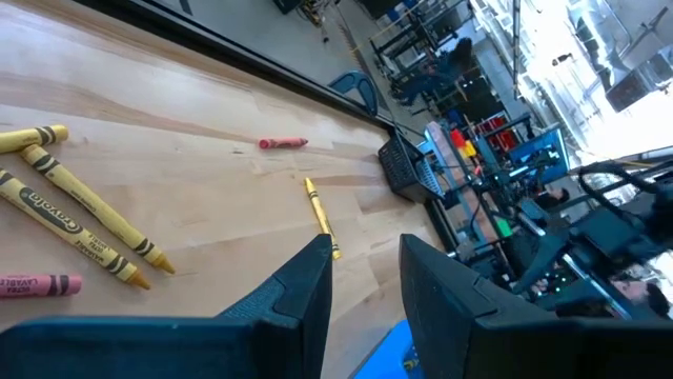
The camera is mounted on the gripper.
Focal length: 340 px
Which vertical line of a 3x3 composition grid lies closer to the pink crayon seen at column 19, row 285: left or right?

left

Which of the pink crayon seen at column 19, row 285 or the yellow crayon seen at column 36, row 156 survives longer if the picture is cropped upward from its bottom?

the yellow crayon

